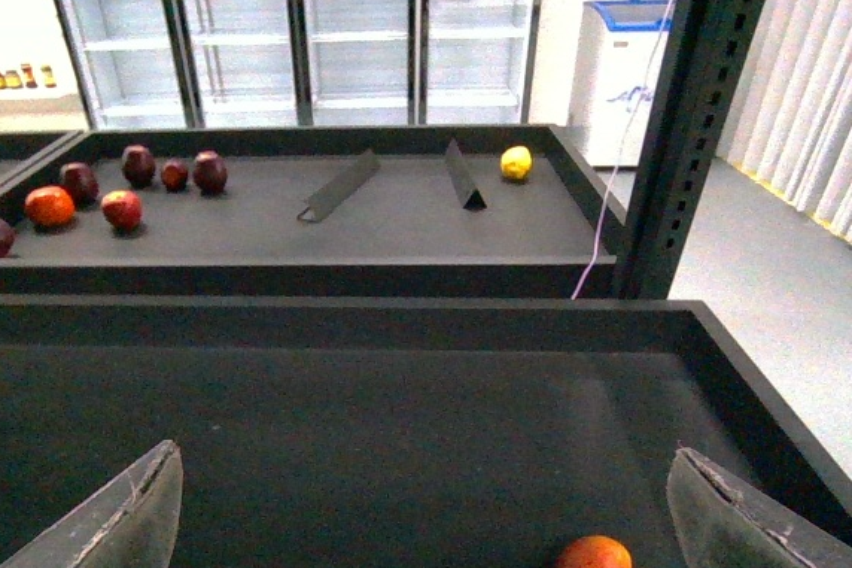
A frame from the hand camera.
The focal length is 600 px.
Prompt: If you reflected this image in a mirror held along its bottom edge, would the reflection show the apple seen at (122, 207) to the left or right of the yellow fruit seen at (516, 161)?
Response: left

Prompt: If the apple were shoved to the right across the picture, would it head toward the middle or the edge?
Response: the middle

